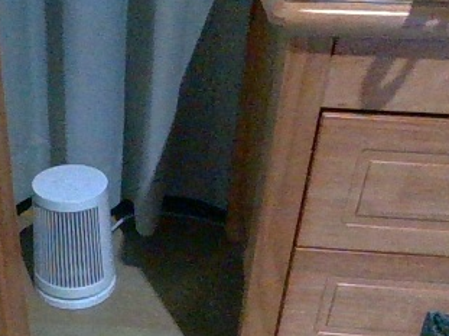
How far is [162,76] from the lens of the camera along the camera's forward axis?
842 millimetres

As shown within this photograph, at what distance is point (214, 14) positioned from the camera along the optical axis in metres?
0.866

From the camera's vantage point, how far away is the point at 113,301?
86.1 cm

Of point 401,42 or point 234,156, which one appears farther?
point 234,156

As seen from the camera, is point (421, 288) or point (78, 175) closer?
point (421, 288)

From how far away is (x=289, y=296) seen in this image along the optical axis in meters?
0.615

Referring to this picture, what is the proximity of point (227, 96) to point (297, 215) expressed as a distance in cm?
38.8

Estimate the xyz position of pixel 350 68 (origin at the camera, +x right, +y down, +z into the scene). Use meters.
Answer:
(0.101, -0.081, 0.497)

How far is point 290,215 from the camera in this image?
1.833ft

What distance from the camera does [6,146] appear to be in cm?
53.5

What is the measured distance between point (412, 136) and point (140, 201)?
1.636ft

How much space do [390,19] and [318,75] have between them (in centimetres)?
6.7

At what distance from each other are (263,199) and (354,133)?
0.102 m

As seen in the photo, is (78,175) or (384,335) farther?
(78,175)

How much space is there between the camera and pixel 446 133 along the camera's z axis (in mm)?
527

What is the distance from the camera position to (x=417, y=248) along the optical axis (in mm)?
579

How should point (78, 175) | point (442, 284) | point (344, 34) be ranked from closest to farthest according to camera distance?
point (344, 34)
point (442, 284)
point (78, 175)

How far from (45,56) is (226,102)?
0.932ft

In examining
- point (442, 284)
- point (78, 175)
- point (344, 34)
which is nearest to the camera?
point (344, 34)

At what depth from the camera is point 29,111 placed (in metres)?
0.846

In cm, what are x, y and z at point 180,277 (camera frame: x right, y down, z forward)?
(-7.0, 17.7, 92.2)

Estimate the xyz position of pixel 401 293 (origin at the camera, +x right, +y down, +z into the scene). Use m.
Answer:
(0.177, 0.129, 0.609)

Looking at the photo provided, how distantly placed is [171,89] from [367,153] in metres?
0.393
